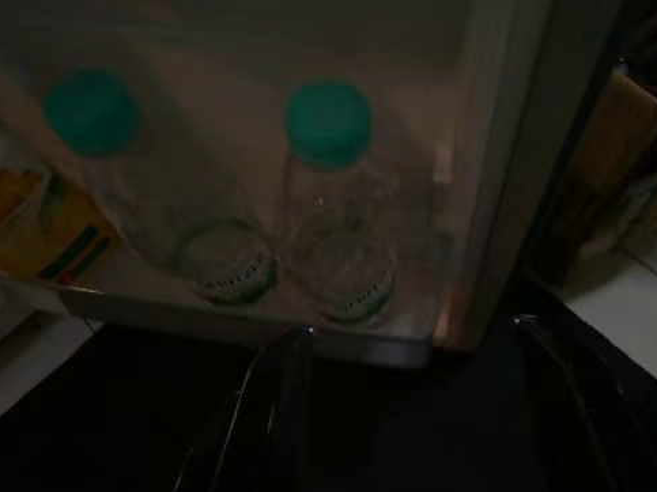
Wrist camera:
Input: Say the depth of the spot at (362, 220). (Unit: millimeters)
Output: 188 millimetres
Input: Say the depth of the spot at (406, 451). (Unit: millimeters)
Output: 353 millimetres
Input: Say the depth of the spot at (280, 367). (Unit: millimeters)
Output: 90 millimetres
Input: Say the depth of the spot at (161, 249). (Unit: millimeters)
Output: 200 millimetres
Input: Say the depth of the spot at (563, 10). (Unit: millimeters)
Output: 110 millimetres
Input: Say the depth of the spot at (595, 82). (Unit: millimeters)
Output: 127 millimetres
